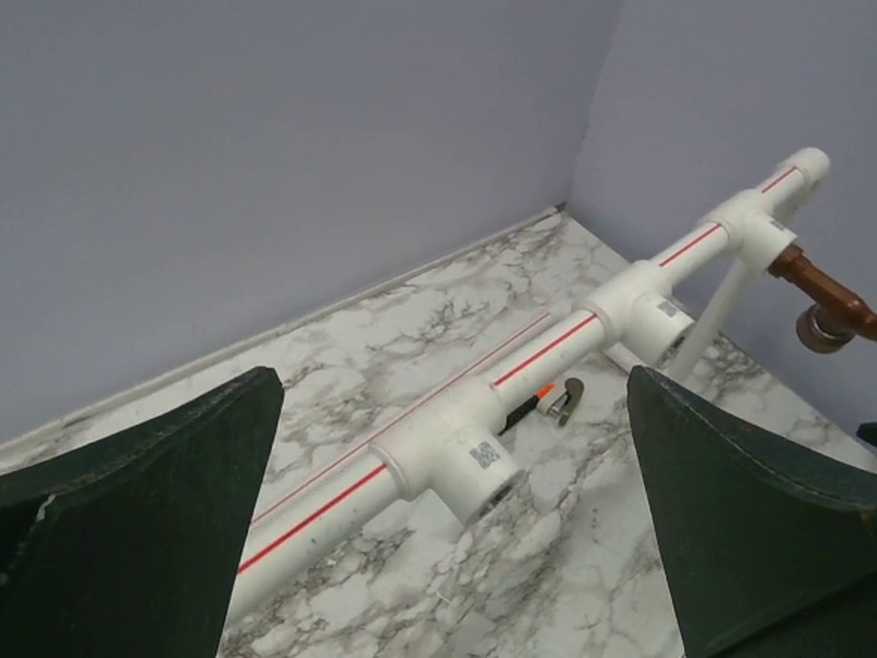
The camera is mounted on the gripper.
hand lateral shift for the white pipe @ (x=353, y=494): 47 millimetres left
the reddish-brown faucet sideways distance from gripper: 258 millimetres right
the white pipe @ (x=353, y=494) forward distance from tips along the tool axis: 17 millimetres
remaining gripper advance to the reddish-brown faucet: 171 millimetres
